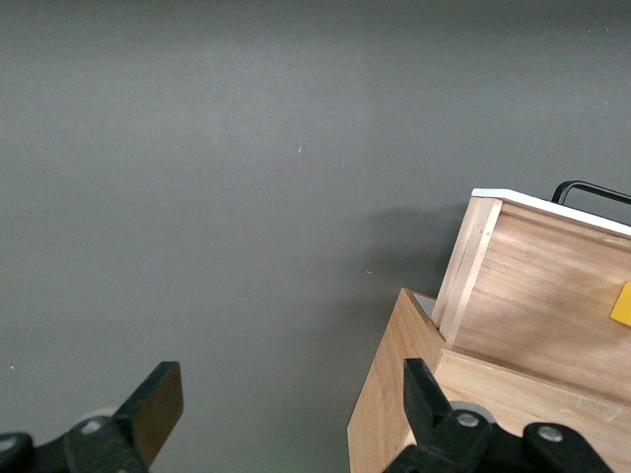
Prompt: Is the spot at (392, 236) in excess of 40 centimeters from the lens? (Y/N)
Response: Y.

Prompt: Could you estimate how far the spot at (538, 418) is from the camera? Use centimeters. Leave out the unit.
Response: 38.3

Prompt: Camera-to-spot at (108, 450) range? Use centimeters. Leave out the unit.
Response: 9.2

Prompt: 30 centimeters — is the spot at (600, 36) closer than that to the camera? (Y/N)
Response: N.

Prompt: Can you see whether the spot at (195, 416) or the spot at (285, 92) is farther from the camera?
Response: spot at (195, 416)

